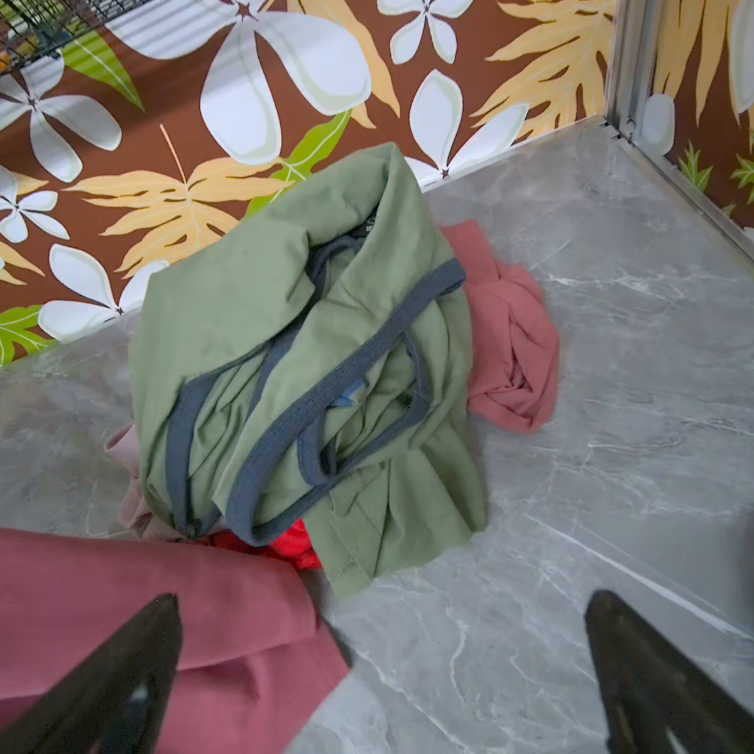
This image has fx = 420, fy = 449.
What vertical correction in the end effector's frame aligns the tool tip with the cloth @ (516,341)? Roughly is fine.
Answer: Move the gripper 0.05 meters down.
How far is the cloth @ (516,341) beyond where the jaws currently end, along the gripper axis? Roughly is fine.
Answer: 0.26 meters ahead.
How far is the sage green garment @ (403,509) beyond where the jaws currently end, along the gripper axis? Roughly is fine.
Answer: 0.16 meters ahead.
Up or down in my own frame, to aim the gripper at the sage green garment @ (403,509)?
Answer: It's down in the gripper's frame.
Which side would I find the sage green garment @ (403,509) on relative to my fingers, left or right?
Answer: The answer is right.
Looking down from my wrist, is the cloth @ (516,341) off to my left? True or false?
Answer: False
